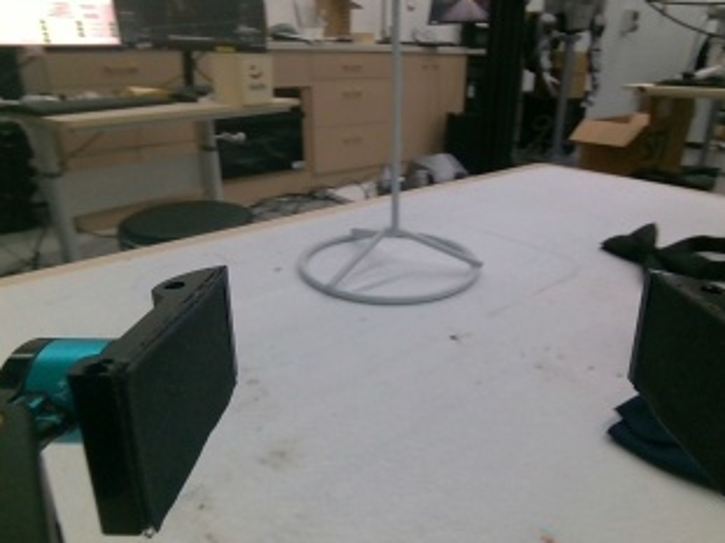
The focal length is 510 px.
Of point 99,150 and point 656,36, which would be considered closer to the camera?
point 99,150

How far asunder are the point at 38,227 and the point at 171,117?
150.4cm

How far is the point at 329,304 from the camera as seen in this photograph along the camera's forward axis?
1.088 ft

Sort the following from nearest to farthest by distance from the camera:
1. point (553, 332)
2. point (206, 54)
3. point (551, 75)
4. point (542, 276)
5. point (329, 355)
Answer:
point (329, 355)
point (553, 332)
point (542, 276)
point (206, 54)
point (551, 75)

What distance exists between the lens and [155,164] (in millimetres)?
1870

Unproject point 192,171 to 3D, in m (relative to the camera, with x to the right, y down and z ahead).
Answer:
(-0.656, -0.389, 1.984)

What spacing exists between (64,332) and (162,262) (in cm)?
10.8

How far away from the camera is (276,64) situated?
2.673 meters

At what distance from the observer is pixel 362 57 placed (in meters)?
2.951

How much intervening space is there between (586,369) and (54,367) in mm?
247

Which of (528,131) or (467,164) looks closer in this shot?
(467,164)

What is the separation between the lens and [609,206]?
0.545 m

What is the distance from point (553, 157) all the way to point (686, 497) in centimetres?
351.5

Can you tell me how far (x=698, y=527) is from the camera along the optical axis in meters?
0.171

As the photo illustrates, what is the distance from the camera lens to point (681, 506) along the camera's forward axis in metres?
0.179

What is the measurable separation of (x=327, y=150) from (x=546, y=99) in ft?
5.179

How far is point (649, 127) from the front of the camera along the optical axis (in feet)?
6.933

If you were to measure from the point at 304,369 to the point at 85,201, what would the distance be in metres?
1.744

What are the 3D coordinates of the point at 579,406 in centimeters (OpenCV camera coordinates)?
(10.1, 6.3, 23.2)

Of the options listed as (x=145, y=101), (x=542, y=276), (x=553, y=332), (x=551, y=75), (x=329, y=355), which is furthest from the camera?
(x=551, y=75)

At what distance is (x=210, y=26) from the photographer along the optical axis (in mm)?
1812

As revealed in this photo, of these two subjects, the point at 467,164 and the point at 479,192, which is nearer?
the point at 479,192

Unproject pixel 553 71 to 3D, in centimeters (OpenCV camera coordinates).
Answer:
(128.3, -134.4, 332.6)
